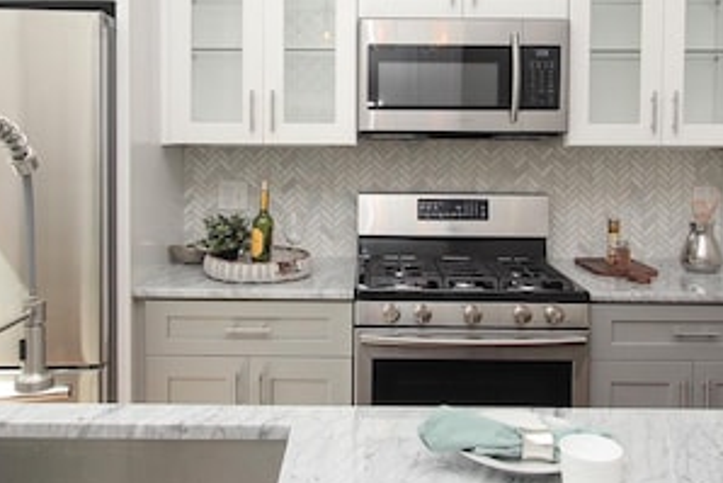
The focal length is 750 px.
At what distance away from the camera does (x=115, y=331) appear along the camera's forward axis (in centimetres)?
235

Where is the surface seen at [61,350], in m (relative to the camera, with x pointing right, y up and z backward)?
(-0.88, -0.31, -2.23)

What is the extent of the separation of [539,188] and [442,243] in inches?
18.1

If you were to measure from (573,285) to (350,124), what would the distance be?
3.09 ft

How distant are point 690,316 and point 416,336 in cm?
88

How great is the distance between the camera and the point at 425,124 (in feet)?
8.69

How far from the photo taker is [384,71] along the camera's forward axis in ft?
8.60

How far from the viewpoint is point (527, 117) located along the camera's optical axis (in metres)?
2.67

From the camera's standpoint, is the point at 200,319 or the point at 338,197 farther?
the point at 338,197

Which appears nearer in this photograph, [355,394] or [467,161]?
[355,394]

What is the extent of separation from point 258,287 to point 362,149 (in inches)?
31.8

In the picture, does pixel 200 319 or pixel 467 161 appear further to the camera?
pixel 467 161

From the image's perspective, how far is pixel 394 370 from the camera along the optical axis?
247 centimetres

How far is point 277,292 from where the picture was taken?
2488mm

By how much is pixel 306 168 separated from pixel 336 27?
621 mm

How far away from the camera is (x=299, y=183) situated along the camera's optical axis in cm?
304

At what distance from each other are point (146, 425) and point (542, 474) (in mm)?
651

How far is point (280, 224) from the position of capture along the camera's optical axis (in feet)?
10.0

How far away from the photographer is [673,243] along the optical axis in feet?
10.1

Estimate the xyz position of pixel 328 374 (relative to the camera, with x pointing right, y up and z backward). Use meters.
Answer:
(-0.11, -0.42, -2.51)

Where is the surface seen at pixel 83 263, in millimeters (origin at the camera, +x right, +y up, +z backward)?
(-813, -58, -2199)
